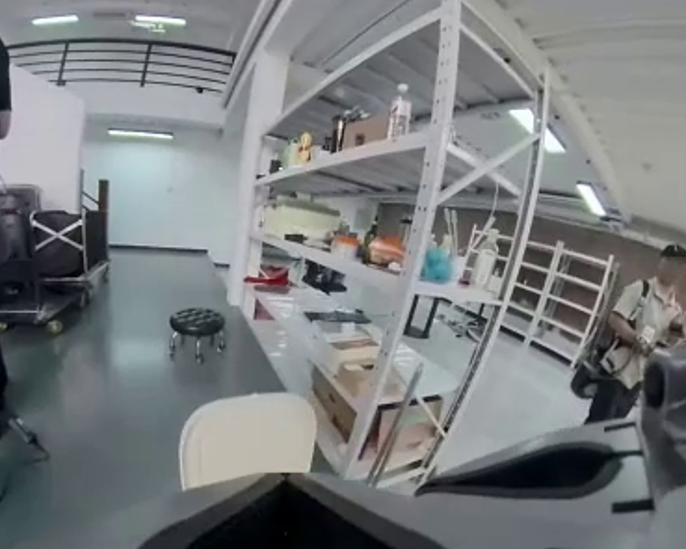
The z-distance from the camera to the spot at (x=173, y=425) is 0.9 m.
The vector from the white chair located at (x=248, y=438) to the spot at (x=352, y=300) has a length of 3.8 m.
The white chair located at (x=248, y=438) lies at roughly 0.3 m from the camera.
The distance between the camera and the spot at (x=352, y=300) comes out to 4.1 m.
The scene depth at the spot at (x=52, y=453) is 0.5 m.
The image puts the spot at (x=432, y=354) at a depth of 3.2 m.
The scene depth at the spot at (x=134, y=220) is 4.4 m.
